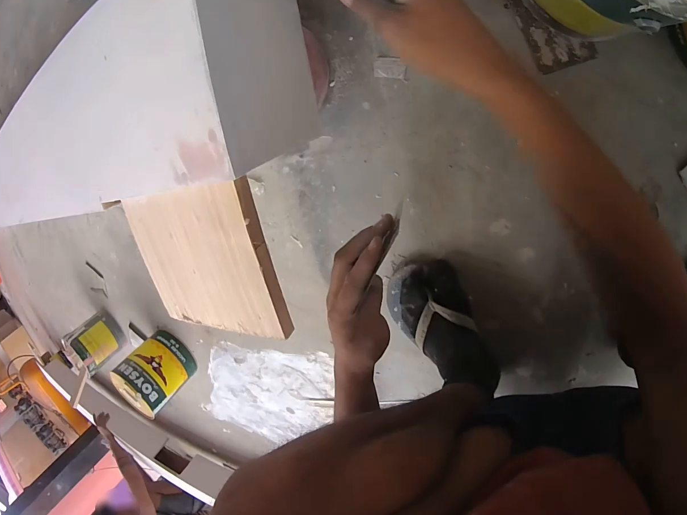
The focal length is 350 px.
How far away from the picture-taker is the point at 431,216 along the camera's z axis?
43.2 centimetres

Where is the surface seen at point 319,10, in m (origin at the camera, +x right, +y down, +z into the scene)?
(-0.028, -0.295, 0.339)

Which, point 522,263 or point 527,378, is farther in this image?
point 527,378

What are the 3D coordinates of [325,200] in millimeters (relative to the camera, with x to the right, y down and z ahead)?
(-25, -79, 482)

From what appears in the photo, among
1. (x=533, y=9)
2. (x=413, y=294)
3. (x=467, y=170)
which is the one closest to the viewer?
(x=533, y=9)

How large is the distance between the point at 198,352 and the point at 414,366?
0.577 m

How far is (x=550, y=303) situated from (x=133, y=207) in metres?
0.537

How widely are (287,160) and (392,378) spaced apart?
41.3cm

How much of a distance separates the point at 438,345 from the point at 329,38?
1.421 ft

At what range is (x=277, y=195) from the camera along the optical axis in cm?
49.7

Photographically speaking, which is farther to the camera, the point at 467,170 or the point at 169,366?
the point at 169,366

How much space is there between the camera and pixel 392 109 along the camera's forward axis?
384mm

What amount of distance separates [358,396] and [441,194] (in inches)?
10.13

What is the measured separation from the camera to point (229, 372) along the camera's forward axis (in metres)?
0.836

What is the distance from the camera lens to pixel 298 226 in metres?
0.517

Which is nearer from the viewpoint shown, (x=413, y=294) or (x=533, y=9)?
(x=533, y=9)

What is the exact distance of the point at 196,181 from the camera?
0.226 metres

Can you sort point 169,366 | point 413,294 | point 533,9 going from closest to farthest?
point 533,9
point 413,294
point 169,366

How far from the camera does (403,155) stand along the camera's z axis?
1.336 ft

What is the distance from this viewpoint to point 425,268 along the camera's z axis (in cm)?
47.0

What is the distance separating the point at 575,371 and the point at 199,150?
0.611m

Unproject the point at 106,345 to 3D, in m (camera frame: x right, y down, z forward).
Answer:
(-0.801, 0.325, 0.958)

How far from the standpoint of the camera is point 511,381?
1.645 feet
